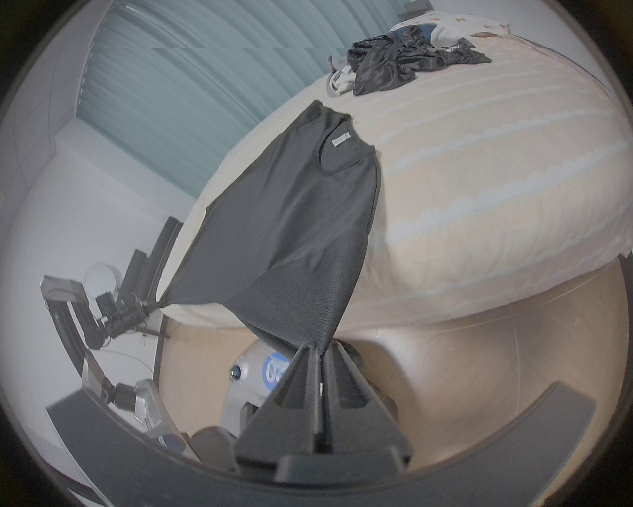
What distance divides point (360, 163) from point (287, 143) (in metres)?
0.251

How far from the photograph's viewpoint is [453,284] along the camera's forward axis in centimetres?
14.5

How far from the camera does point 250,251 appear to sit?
0.256 meters

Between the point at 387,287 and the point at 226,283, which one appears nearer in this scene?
the point at 387,287

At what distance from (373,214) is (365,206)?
0.42 inches

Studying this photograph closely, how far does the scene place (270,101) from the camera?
1.233 metres

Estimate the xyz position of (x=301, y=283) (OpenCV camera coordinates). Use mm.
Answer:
(-13, 26, 145)

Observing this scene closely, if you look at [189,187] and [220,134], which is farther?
[189,187]

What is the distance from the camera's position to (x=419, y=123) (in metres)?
0.175

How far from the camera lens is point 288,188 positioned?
25.8cm

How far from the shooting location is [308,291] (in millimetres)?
132

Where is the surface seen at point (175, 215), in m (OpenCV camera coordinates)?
(-1.960, -0.528, 1.922)

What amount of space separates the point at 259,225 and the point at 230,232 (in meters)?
0.106

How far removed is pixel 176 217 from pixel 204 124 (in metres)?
1.290

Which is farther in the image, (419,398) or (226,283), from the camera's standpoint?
(419,398)

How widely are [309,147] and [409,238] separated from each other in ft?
0.875

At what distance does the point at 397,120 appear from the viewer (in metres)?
0.201

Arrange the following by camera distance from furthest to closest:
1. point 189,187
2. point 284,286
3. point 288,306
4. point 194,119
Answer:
1. point 189,187
2. point 194,119
3. point 284,286
4. point 288,306

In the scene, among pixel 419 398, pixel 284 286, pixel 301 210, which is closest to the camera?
pixel 284 286

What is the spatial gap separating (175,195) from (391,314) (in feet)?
9.445

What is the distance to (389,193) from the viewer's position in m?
0.160

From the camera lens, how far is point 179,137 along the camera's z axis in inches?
55.17

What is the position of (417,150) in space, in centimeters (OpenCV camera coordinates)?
(11.6, -11.7, 16.0)
